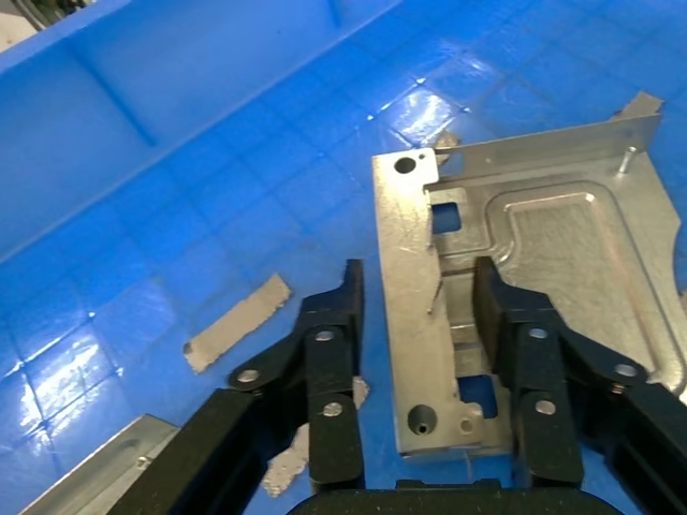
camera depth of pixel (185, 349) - 24cm.
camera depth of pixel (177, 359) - 24cm.
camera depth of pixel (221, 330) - 24cm.
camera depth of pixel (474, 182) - 21cm.
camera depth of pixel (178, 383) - 23cm.
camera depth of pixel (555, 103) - 26cm.
